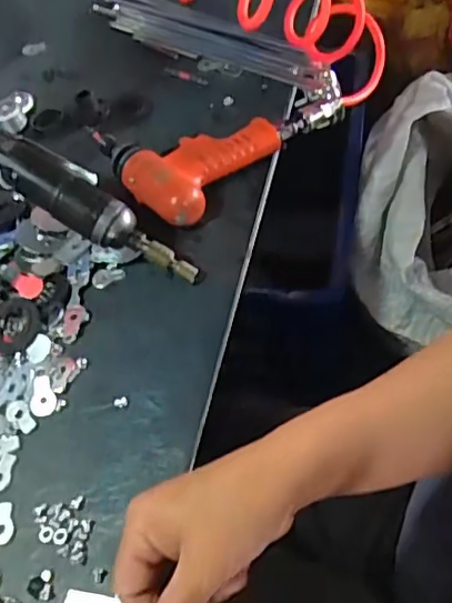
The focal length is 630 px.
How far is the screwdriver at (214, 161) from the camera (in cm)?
61.0
